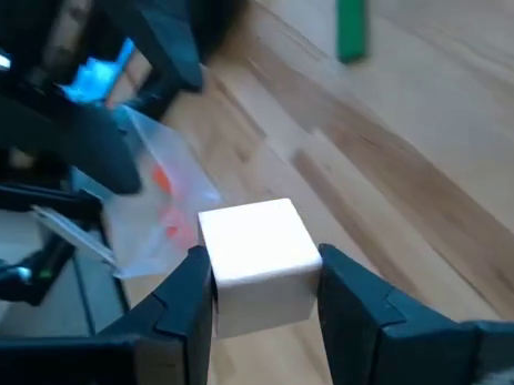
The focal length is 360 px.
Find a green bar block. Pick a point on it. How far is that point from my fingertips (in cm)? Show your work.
Where the fingertips would meet: at (261, 261), depth ≈ 10.9 cm
Green bar block: at (354, 46), depth ≈ 32.6 cm
Ahead = object depth − fingertip depth = 32.6 − 10.9 = 21.7 cm
Right of the fingertips ≈ 10.6 cm
Down from the fingertips ≈ -15.9 cm
Distance = √(ahead² + right² + down²) = √(21.7² + 10.6² + (-15.9)²) = 28.9 cm
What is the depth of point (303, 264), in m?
0.096
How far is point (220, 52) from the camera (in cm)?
47.6
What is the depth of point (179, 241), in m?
0.414
